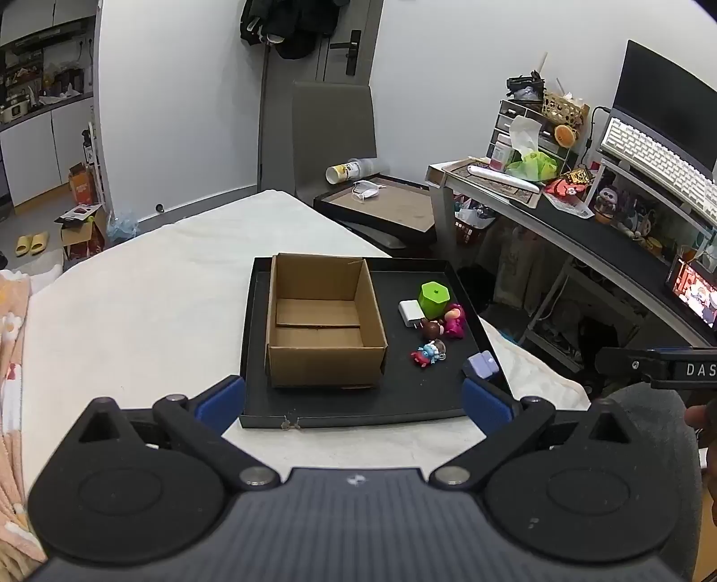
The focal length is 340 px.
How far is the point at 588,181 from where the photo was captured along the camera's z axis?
63.1 cm

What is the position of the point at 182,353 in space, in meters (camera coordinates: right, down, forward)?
(-0.286, 0.091, 0.498)

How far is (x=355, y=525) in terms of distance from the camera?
0.046 metres

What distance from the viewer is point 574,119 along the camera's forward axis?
0.639 m

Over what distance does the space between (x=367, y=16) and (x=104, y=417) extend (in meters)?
1.533

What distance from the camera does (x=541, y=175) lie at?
64.3cm

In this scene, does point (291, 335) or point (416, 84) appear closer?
point (291, 335)

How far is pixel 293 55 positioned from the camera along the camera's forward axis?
4.207 feet

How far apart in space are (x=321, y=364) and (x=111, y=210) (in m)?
1.616

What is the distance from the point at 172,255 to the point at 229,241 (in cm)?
14.6

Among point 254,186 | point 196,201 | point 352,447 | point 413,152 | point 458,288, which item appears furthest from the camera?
point 254,186

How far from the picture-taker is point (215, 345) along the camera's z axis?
522 millimetres

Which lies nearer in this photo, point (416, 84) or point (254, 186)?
point (416, 84)

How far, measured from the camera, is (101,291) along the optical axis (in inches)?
22.37

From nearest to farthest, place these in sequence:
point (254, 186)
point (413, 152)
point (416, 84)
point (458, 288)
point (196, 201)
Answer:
point (458, 288)
point (416, 84)
point (413, 152)
point (196, 201)
point (254, 186)

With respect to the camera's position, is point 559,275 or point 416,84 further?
point 416,84

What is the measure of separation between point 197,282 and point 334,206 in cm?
46.9

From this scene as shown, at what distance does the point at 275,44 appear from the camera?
3.956 ft

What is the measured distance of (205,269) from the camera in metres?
0.673

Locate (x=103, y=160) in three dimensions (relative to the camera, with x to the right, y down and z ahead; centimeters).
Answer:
(-124.8, -68.6, 120.3)

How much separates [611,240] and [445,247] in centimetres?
46.7

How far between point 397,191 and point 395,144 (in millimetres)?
217

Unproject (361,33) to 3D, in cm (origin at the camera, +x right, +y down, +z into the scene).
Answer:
(2.7, -111.4, 107.7)
